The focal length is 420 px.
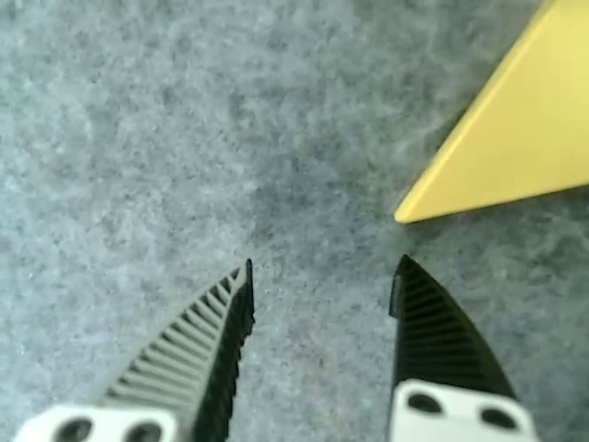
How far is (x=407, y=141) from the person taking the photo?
0.112 m

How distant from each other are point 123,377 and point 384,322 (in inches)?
3.06

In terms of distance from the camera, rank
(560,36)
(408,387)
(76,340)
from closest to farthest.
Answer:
(408,387) < (560,36) < (76,340)

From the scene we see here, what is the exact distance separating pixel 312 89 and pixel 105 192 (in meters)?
0.066

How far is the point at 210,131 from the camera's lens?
0.115m

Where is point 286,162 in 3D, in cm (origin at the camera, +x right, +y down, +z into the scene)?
(0.0, -1.5, 11.6)

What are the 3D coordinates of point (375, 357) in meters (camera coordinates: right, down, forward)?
(0.029, 0.045, 0.133)

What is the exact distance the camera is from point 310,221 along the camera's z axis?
120 mm

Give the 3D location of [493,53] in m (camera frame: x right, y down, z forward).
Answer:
(0.053, -0.041, 0.106)

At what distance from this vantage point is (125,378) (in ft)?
0.266

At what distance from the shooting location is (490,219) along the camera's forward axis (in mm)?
118

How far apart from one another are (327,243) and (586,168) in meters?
0.072

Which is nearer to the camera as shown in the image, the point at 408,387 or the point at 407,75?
the point at 408,387

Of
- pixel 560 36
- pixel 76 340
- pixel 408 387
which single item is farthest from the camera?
pixel 76 340

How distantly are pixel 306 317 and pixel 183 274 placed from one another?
1.58 inches

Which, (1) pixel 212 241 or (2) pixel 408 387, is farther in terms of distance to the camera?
(1) pixel 212 241

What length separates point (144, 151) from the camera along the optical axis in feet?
0.385

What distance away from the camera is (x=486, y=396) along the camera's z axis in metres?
0.073

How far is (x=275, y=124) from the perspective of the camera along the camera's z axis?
0.373ft

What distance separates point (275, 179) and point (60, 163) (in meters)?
0.061

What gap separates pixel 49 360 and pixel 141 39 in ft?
0.348

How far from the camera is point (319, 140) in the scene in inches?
4.47
